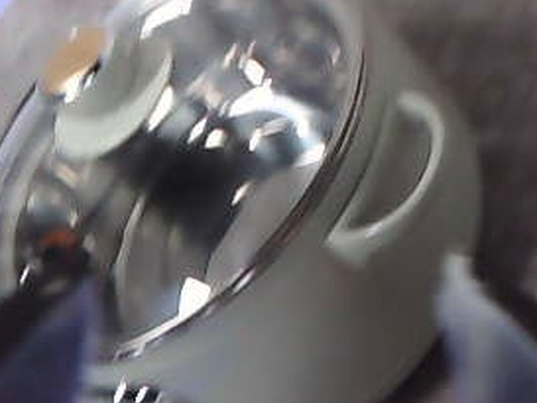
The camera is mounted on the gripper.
- depth of the pot located at (252, 164): 52 centimetres
- the pot located at (252, 164) width: 21 centimetres
- dist the lid located at (174, 136) to the pot located at (252, 164): 5 centimetres
